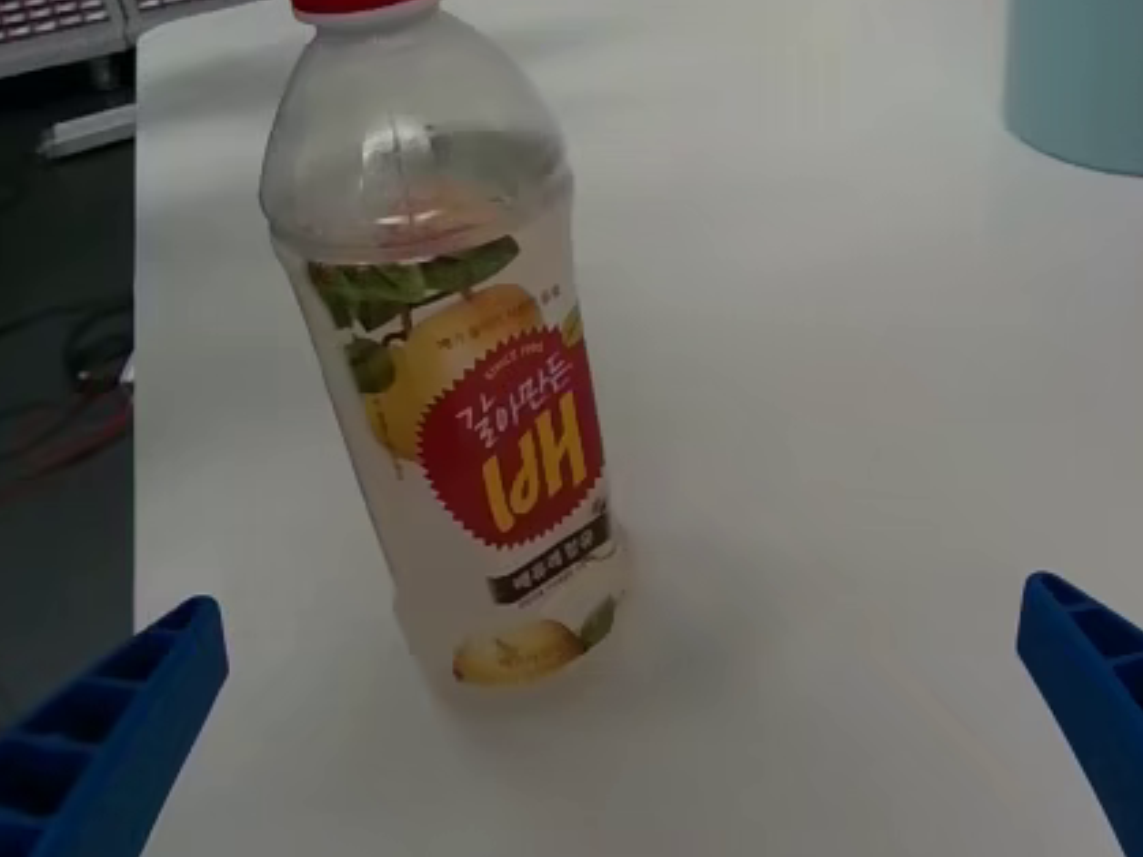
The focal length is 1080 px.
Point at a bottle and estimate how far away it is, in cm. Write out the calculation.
Location: (421, 211)
Endpoints: (306, 317), (568, 230)
Size in the image = sqrt((568 - 306)^2 + (317 - 230)^2) = 276 px
Real size: about 5.9 cm
Depth = focal length * real size / size in the image = 1080 * 5.9 / 276 = 23.1 cm
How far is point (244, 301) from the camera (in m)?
0.50
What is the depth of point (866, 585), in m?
0.31
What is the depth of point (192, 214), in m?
0.59
